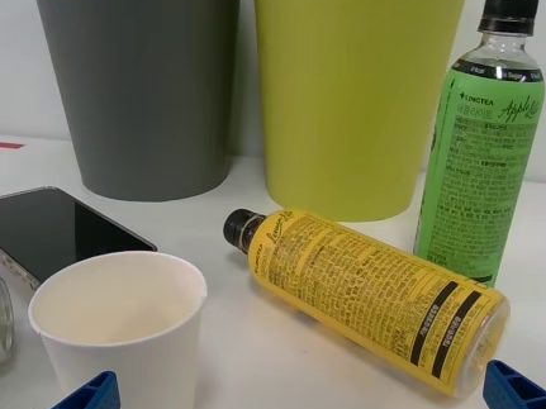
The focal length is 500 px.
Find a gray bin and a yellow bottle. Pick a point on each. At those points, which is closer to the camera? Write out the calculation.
Gray bin: at (145, 62), depth ≈ 42.8 cm
Yellow bottle: at (449, 332), depth ≈ 25.2 cm
Comparison: 25.2 < 42.8
Answer: yellow bottle
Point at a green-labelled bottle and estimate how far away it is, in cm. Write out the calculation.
Location: (488, 115)
Edge pixels: (436, 120), (530, 145)
Size in pixels = sqrt((530 - 436)^2 + (145 - 120)^2) = 97 px
Real size ≈ 6.0 cm
Distance from the camera = focal length * real size / size in pixels = 500 * 6.0 / 97 = 30.9 cm
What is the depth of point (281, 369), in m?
0.295
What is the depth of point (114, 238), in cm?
35.7
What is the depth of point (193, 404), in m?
0.246
